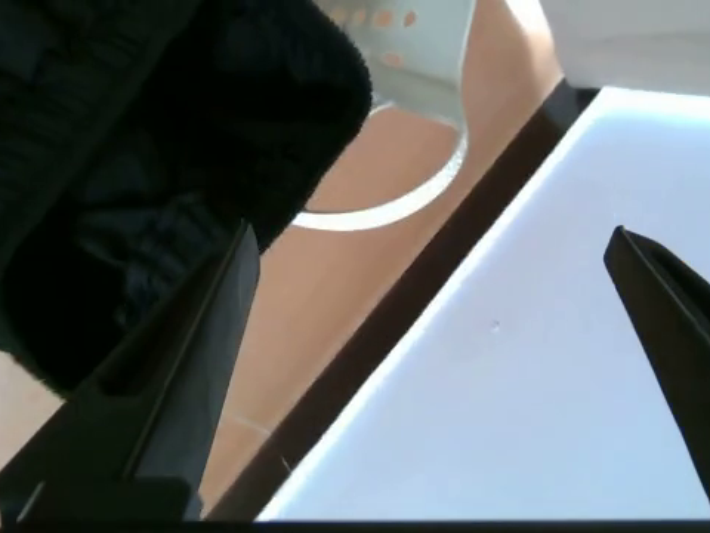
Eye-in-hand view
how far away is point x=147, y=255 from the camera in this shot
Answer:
About 8.6 inches.
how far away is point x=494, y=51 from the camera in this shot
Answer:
About 28.6 inches.
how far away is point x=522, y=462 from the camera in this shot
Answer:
About 21.1 inches.
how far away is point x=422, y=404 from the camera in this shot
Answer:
About 26.4 inches.
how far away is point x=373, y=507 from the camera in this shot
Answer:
About 24.5 inches.
